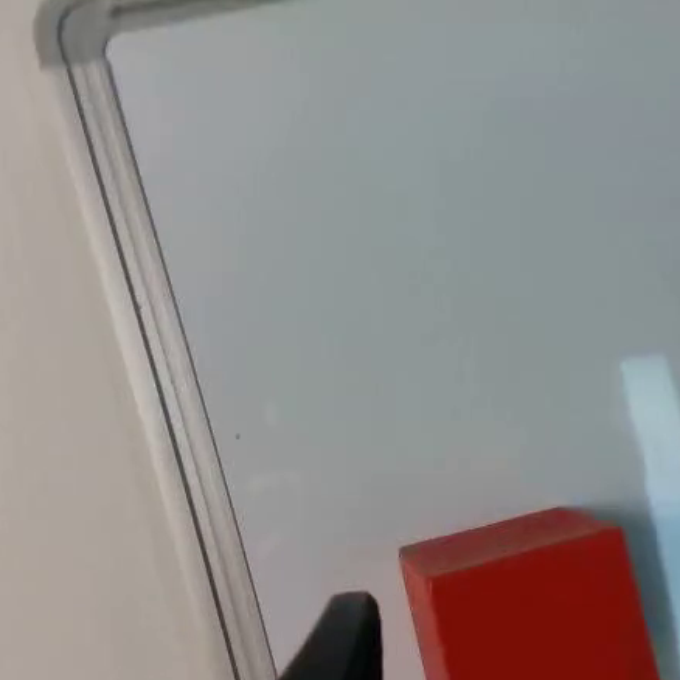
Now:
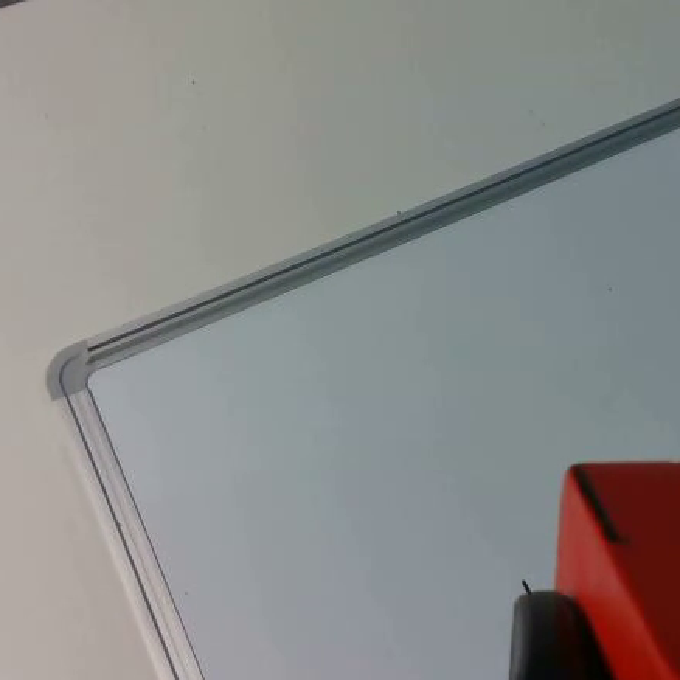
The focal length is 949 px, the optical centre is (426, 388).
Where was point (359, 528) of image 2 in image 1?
[510, 380]
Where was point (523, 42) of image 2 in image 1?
out of view
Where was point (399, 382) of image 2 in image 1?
[611, 155]
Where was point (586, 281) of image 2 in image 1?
out of view
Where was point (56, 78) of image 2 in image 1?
out of view
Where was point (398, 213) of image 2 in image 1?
out of view
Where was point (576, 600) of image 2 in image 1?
on the gripper
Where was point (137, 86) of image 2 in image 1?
out of view
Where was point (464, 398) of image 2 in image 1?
out of view
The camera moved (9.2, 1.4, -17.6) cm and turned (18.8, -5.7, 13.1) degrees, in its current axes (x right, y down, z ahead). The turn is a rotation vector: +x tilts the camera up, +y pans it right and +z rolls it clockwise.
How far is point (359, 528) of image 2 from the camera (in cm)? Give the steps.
Match in image 1: (510, 380)
Lens distortion: small
Without the rotation = (510, 380) rotated by (-18.8, 5.7, -13.1) degrees = (646, 670)
Disparity in x = 646 − 359 = 287 px
Pixels from centre = 646 − 426 = 220 px
Depth = (focal length × move right − pixels from centre × move ahead) ÷ disparity = (949 × 9.2 − 220 × (-17.6)) ÷ 287 = (8730.8 − (-3872)) ÷ 287 = 12602.8 ÷ 287 = 43.9 cm
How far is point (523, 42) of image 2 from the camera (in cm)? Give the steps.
Match in image 1: out of view, so can't triangulate
Depth by eye ≈ 56.8 cm
